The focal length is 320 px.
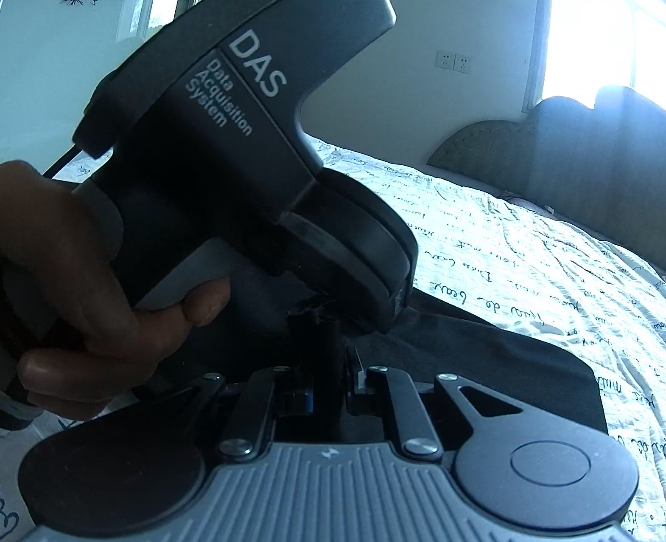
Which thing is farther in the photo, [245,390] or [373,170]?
[373,170]

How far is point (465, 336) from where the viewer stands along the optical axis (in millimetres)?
202

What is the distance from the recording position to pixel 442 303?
0.231m

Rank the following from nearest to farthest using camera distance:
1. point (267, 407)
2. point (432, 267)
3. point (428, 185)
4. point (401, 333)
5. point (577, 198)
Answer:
point (267, 407)
point (401, 333)
point (432, 267)
point (428, 185)
point (577, 198)

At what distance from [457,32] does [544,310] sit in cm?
148.4

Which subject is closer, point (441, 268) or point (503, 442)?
point (503, 442)

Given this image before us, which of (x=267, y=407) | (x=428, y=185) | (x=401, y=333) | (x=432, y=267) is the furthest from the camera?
(x=428, y=185)

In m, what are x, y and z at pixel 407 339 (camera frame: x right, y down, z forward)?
(0.048, 0.044, 0.198)

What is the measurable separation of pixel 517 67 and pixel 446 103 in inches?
16.44

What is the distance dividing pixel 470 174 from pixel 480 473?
1.475 metres

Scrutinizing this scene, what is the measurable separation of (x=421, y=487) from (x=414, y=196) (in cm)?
55.6

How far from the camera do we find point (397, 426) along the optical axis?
0.206 ft

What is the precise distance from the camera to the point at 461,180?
1331mm

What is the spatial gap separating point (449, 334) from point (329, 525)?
18.5 centimetres

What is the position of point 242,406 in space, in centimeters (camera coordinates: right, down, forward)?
(-2.2, 3.3, 7.1)

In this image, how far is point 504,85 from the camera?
111.6 cm

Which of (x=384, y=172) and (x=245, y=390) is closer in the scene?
(x=245, y=390)

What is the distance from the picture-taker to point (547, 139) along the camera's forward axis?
3.535 ft

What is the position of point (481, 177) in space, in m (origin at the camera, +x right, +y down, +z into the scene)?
(0.671, -0.428, 1.282)

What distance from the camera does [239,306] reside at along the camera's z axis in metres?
0.206

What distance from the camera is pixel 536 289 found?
31.5cm

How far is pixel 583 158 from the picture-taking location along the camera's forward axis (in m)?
1.015

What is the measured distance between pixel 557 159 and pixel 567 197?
0.575 ft
